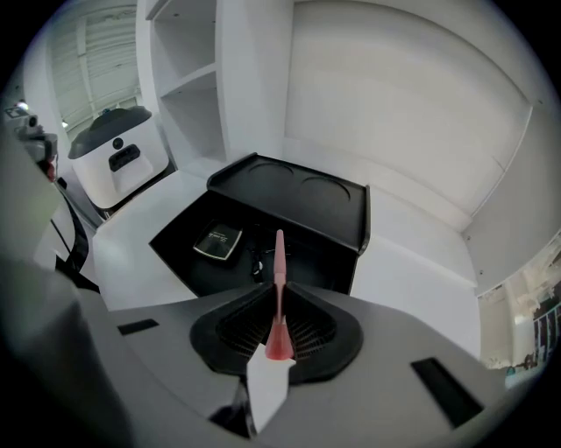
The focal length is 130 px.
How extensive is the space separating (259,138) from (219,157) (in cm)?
21.9

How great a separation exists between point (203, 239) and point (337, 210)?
197 mm

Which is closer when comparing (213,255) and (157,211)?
(213,255)

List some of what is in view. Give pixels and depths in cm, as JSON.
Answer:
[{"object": "slim pink makeup stick", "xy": [278, 249], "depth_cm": 13.2}, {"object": "compact", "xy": [218, 241], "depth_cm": 18.1}]

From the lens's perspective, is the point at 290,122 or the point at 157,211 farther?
the point at 290,122

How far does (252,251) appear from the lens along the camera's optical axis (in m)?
0.194

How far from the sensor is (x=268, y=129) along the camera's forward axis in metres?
0.291

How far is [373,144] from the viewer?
27.6 centimetres

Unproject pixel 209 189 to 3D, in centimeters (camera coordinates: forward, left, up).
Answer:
(19.3, 11.4, 5.0)

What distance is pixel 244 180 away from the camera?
0.695 ft

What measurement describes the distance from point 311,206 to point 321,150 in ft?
0.884

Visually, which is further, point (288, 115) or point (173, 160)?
point (173, 160)

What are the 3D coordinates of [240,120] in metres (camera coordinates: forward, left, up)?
(0.208, 0.075, 0.187)

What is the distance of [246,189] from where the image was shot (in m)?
0.196

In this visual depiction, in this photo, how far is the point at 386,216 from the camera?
0.848 ft

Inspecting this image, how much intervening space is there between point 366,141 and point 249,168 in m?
0.306

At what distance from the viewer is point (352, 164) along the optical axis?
0.333 metres

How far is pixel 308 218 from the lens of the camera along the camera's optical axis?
16.1cm
